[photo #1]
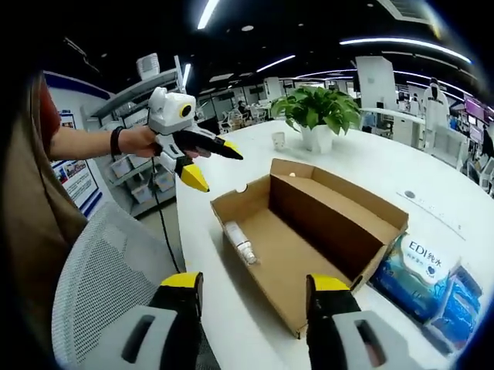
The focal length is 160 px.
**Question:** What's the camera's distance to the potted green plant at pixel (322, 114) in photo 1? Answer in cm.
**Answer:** 53.3 centimeters

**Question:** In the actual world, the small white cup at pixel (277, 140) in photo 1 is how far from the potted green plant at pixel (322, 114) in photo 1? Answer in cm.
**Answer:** 26.9 centimeters

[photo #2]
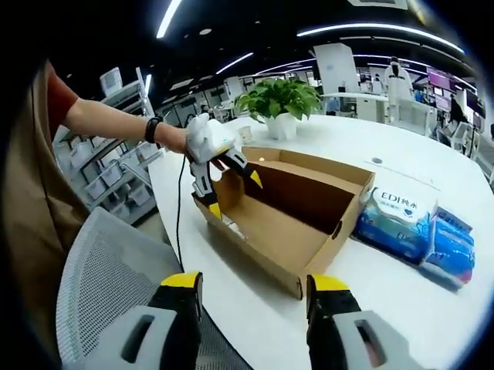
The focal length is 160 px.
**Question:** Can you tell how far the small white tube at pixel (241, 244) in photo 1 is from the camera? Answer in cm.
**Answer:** 29.7 centimeters

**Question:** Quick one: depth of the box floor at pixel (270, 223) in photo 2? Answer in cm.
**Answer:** 33.0 centimeters

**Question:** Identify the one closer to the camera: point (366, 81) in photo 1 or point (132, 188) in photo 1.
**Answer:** Point (132, 188) in photo 1

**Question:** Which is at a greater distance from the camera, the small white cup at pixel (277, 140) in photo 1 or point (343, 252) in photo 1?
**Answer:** The small white cup at pixel (277, 140) in photo 1

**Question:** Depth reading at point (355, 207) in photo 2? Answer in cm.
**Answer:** 20.3 centimeters

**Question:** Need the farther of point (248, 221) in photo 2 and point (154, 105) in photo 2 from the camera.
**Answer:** Point (154, 105) in photo 2

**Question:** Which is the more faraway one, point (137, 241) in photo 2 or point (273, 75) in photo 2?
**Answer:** Point (273, 75) in photo 2

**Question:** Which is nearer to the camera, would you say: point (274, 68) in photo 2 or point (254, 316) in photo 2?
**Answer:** Point (254, 316) in photo 2

